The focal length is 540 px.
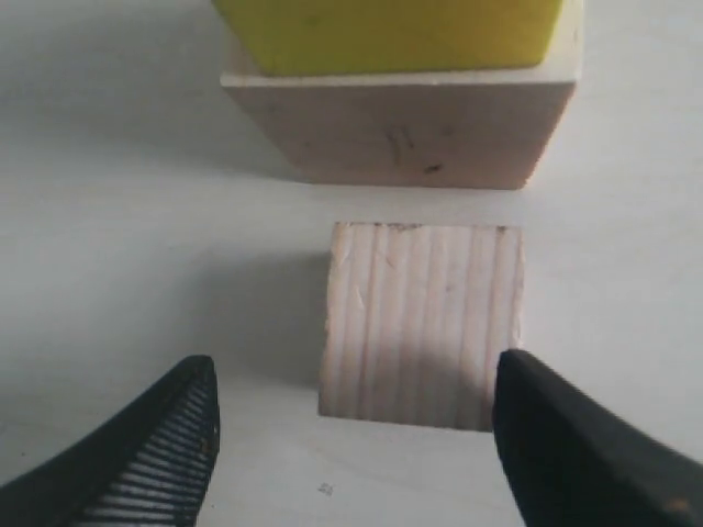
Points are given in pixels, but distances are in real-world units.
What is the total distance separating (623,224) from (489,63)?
98mm

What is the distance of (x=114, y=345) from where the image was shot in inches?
7.94

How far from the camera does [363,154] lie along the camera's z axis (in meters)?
0.16

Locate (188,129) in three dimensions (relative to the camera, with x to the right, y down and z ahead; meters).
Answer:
(-0.063, -0.045, 0.212)

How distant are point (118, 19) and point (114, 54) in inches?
0.62

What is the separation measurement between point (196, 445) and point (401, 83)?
0.08 meters

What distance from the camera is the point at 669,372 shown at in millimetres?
168

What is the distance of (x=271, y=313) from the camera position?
193mm

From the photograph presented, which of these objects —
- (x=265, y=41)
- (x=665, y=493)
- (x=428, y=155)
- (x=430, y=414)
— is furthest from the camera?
(x=428, y=155)

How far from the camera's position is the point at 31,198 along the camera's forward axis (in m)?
0.22

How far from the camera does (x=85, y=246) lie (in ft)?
0.69

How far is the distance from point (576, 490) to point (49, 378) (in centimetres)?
19.0

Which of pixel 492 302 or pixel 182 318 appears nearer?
pixel 492 302

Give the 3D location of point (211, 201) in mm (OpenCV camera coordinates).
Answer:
(-52, -17, 205)

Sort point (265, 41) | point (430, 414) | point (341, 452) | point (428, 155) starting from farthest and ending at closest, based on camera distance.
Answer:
point (341, 452), point (428, 155), point (430, 414), point (265, 41)

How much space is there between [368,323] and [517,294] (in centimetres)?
3.7

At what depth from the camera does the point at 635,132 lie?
182 millimetres

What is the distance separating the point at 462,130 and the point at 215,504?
0.480 feet

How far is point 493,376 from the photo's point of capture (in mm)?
129

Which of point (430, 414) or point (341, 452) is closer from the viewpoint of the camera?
point (430, 414)

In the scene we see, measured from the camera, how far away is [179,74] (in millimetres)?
217

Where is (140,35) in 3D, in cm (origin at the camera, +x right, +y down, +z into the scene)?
(-8.6, -8.6, 22.4)
